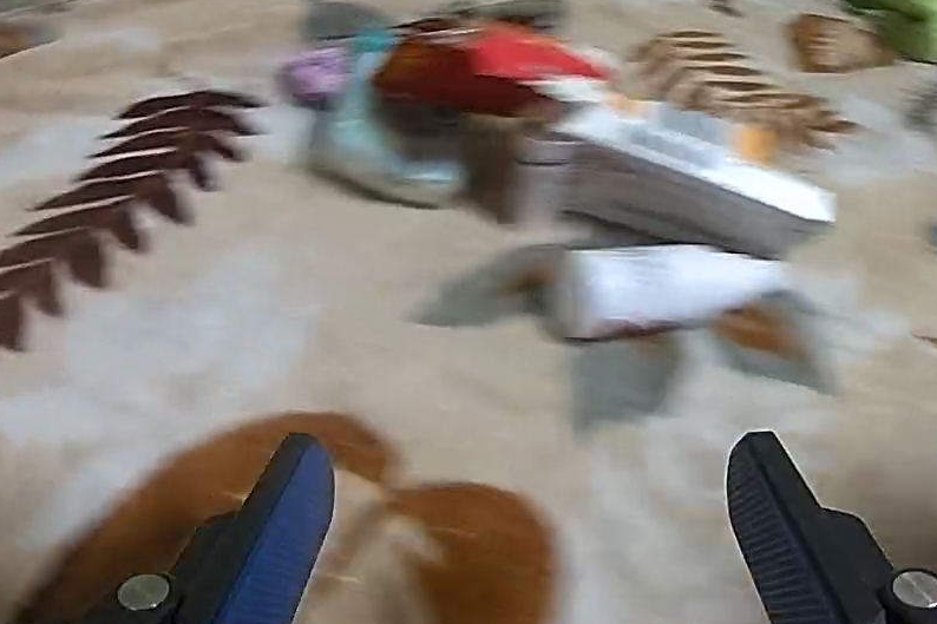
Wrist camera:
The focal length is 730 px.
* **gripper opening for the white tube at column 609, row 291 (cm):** 3
